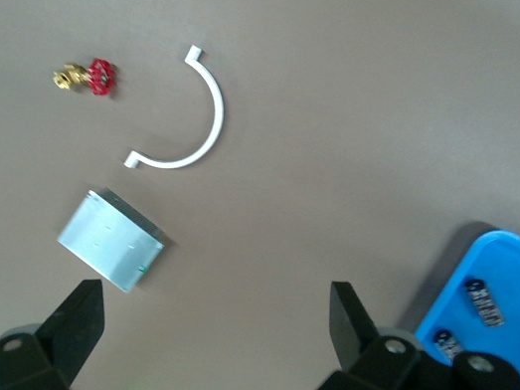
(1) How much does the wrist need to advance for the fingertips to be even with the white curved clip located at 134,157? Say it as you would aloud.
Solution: three hundred ninety-five millimetres
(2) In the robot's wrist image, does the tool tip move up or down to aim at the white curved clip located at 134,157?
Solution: up
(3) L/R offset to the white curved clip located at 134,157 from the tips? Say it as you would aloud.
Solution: one hundred forty-three millimetres to the left
